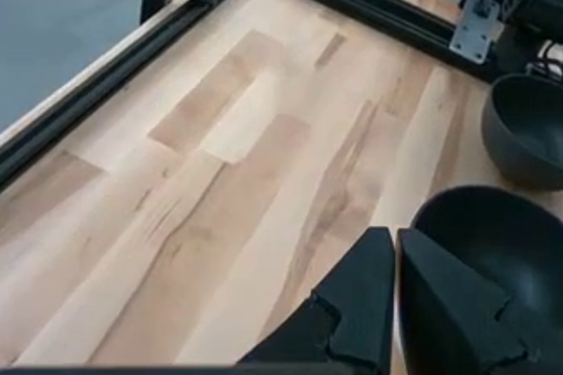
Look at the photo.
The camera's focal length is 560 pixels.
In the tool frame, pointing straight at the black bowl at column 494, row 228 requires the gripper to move down.
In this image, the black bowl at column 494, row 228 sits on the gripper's right.
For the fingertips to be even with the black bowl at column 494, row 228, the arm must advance 12 in.
